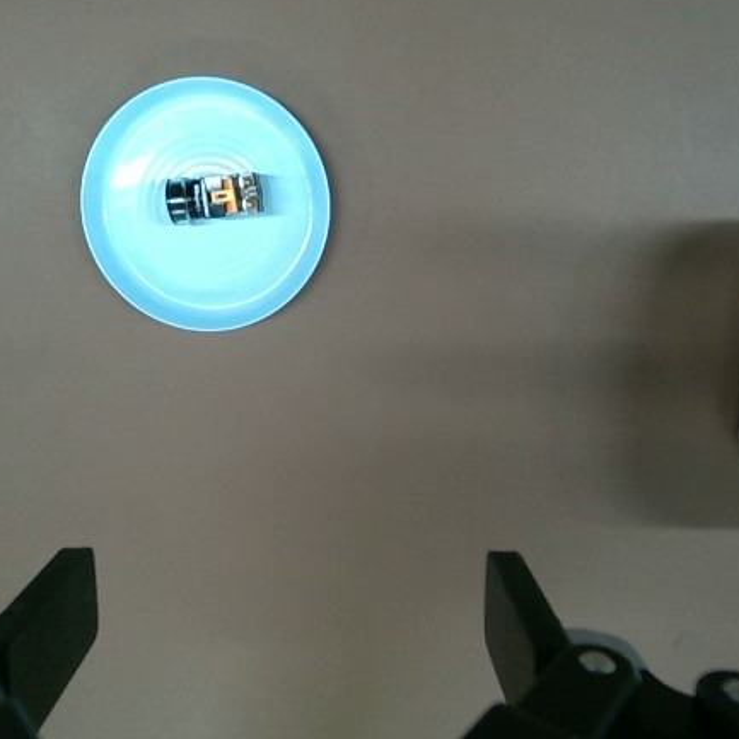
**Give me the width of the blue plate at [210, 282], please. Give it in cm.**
18.6 cm wide.

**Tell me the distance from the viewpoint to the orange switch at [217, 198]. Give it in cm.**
The depth is 47.0 cm.

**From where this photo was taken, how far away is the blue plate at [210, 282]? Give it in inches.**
Roughly 20.2 in.

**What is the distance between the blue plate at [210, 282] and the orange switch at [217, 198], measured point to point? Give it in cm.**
Close to 7.2 cm.

